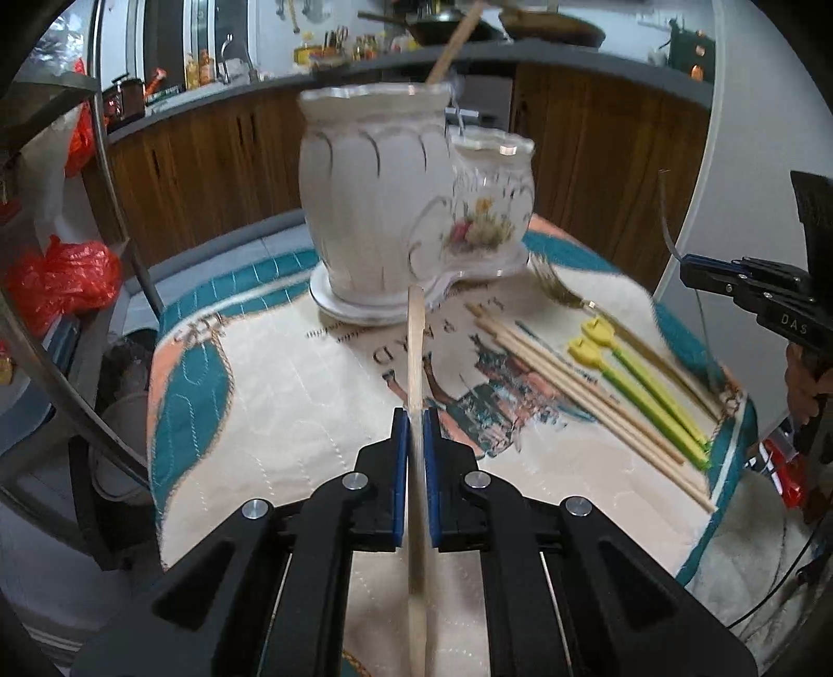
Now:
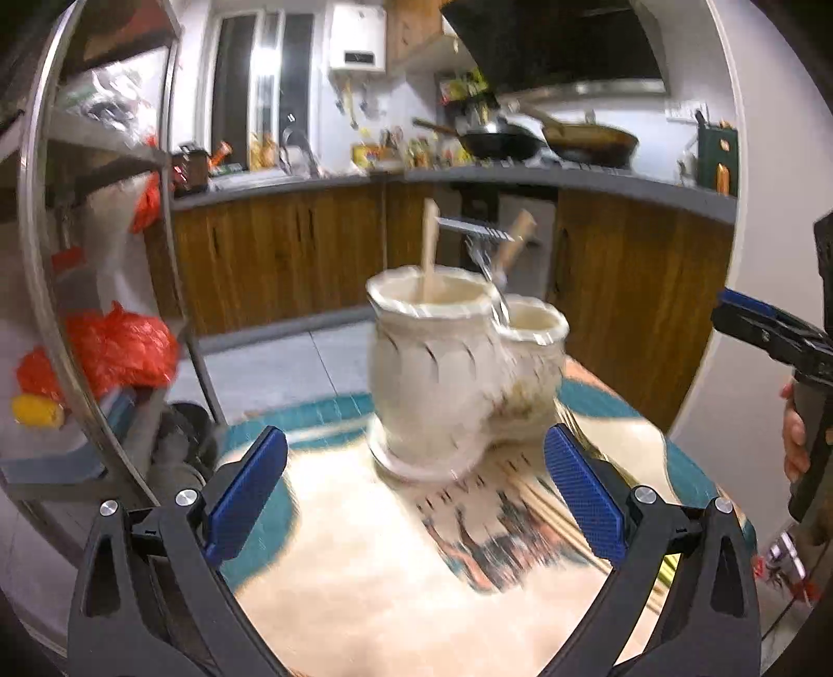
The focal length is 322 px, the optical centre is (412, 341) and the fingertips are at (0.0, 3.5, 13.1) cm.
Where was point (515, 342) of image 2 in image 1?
[474, 152]
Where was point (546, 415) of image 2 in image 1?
[518, 256]
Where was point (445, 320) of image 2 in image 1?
[386, 97]
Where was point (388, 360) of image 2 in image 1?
[322, 166]
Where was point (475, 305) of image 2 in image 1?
[423, 87]
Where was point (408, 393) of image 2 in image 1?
[348, 200]
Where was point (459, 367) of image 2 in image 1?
[407, 156]
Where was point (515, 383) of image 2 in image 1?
[478, 197]
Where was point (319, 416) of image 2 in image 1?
[257, 276]
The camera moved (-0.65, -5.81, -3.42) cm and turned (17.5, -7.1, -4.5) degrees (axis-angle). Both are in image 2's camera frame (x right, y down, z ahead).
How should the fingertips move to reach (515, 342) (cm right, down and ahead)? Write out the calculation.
Same point in image 1: (474, 152)
Lens distortion: too large to triangulate
Estimated depth: about 22.8 cm
Right of the camera: about 7.6 cm
Down from the camera: about 0.1 cm
From the fingertips = (right, down, depth) - fingertips = (7.6, 0.1, 22.8) - (0.0, 3.5, 13.1) = (7.6, -3.4, 9.7) cm
Between the fingers? no
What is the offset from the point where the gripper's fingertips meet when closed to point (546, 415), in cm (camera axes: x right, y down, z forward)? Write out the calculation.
Same point in image 1: (518, 256)
Lens distortion: too large to triangulate
Estimated depth: about 27.2 cm
Right of the camera: about 12.3 cm
Down from the camera: about 6.8 cm
From the fingertips = (right, down, depth) - fingertips = (12.3, 6.8, 27.2) - (0.0, 3.5, 13.1) = (12.3, 3.3, 14.1) cm
Between the fingers? no
